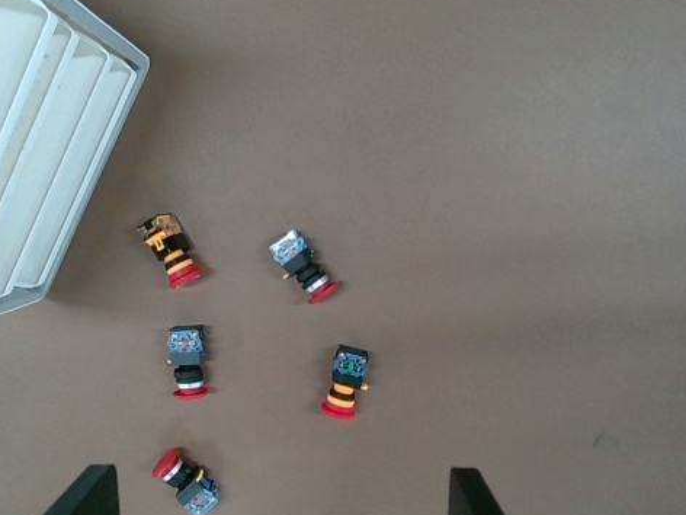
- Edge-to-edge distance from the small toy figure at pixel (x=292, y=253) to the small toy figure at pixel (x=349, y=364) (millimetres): 55 mm
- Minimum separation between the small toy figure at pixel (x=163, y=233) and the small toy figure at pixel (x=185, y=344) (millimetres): 44 mm
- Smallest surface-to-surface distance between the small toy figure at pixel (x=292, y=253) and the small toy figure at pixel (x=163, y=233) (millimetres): 78 mm
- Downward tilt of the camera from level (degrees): 84°
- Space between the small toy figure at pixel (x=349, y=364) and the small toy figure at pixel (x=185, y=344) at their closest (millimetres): 128 mm
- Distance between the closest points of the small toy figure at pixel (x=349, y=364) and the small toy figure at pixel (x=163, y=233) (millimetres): 170 mm
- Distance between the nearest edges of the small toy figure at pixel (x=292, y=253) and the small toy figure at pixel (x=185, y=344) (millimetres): 108 mm
